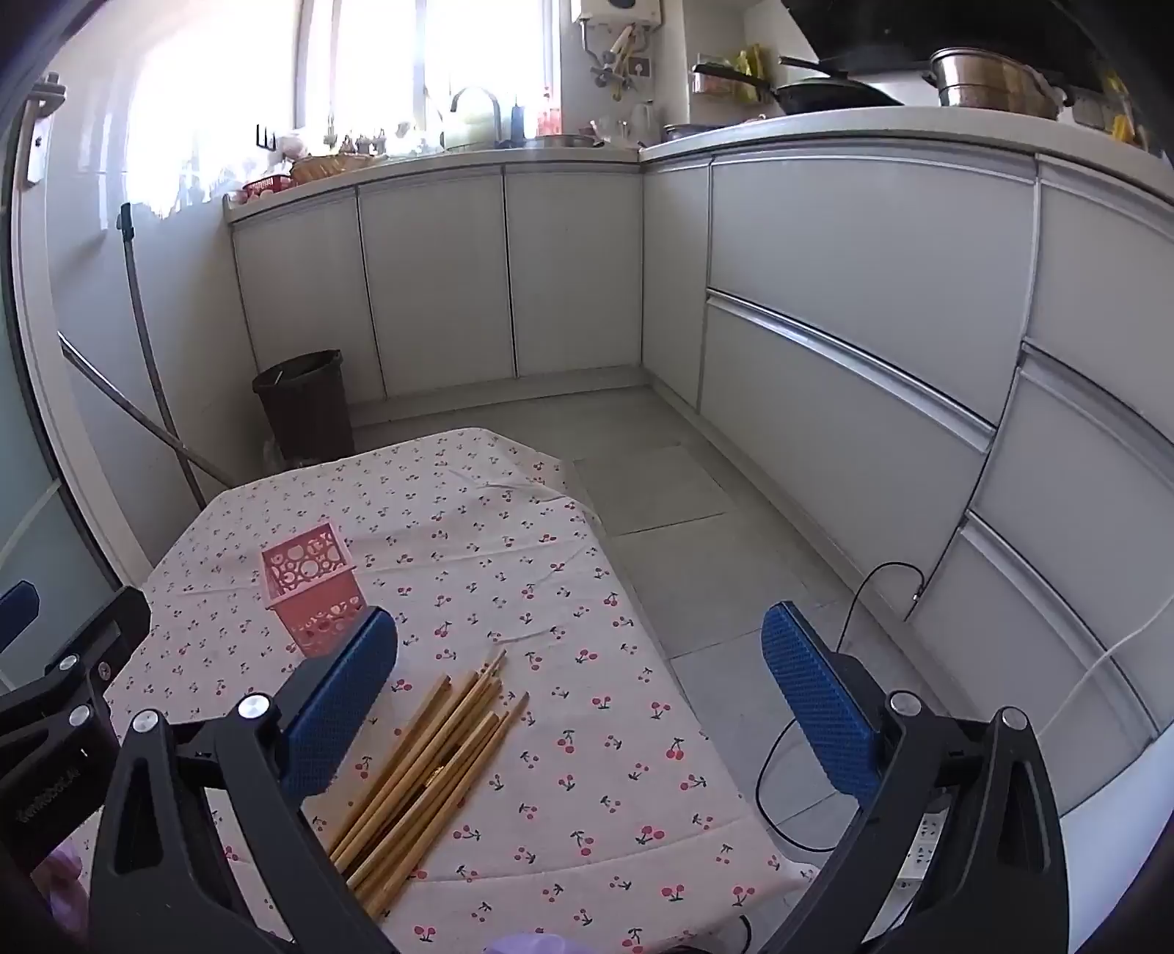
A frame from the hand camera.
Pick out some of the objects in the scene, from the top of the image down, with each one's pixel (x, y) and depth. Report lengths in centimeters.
1. wicker basket: [304, 171], 89.9 cm
2. dark brown trash can: [303, 399], 92.6 cm
3. pink plastic basket: [310, 584], 27.2 cm
4. wooden chopstick: [442, 687], 31.2 cm
5. wooden chopstick: [415, 767], 25.2 cm
6. wooden chopstick: [425, 806], 22.9 cm
7. wooden chopstick: [373, 816], 21.5 cm

